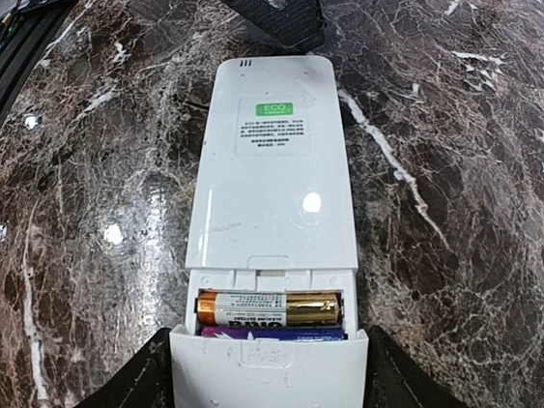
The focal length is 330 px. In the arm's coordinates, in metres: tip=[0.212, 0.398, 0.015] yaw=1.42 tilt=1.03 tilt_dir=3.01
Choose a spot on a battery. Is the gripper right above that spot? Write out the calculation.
Battery: pixel (220, 308)
Spot straight below the gripper: (269, 344)
Gap right in the picture ≈ -0.014 m
Gap up in the picture ≈ 0.010 m
Picture right, in the arm's axes = (cos(yaw), sin(yaw)) = (cos(1.42), sin(1.42)) = (0.150, 0.989)
Picture up, in the arm's axes = (-sin(yaw), cos(yaw)) = (-0.989, 0.150)
Move = gap right * picture right + gap up * picture up = -0.014 * (0.150, 0.989) + 0.010 * (-0.989, 0.150) = (-0.012, -0.012) m
Target = tip + move = (0.212, 0.398) + (-0.012, -0.012) = (0.200, 0.386) m
Length of the move = sqrt((-0.012)^2 + (-0.012)^2) = 0.017 m
Lined up (within 0.02 m)? 0.017 < 0.02, so yes
